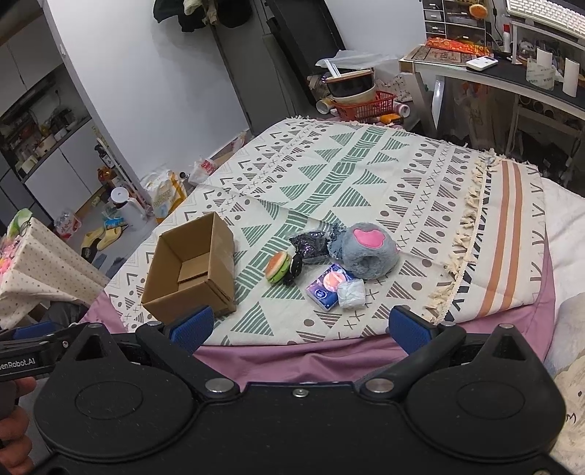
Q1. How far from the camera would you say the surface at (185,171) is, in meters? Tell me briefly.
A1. From the lens, the surface at (185,171) is about 1.621 meters away.

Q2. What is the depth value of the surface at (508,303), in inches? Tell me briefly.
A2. Seen from the camera, the surface at (508,303) lies at a depth of 12.6 inches.

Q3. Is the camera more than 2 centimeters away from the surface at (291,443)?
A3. Yes.

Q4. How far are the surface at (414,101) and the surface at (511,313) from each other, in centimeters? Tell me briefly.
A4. The 3D distance between the surface at (414,101) and the surface at (511,313) comes to 67.3 centimeters.

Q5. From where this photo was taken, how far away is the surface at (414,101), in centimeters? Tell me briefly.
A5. In camera coordinates, the surface at (414,101) has a depth of 71.5 centimeters.

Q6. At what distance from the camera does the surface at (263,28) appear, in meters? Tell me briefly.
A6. The range from the camera to the surface at (263,28) is 1.162 meters.

